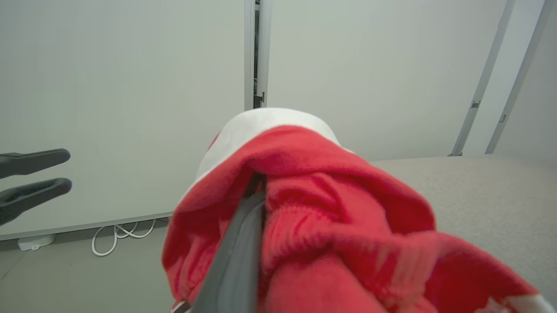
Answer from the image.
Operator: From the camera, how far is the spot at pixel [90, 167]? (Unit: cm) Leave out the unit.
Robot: 64.3
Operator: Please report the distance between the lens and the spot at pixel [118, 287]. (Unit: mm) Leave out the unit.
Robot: 602
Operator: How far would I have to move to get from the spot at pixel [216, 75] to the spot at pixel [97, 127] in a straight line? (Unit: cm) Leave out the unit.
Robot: 38.0
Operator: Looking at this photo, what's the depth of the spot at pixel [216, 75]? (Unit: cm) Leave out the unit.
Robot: 66.1
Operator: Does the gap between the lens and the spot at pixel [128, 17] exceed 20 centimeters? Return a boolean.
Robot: True
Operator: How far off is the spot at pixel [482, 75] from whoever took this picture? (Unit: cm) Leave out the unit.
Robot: 102.0
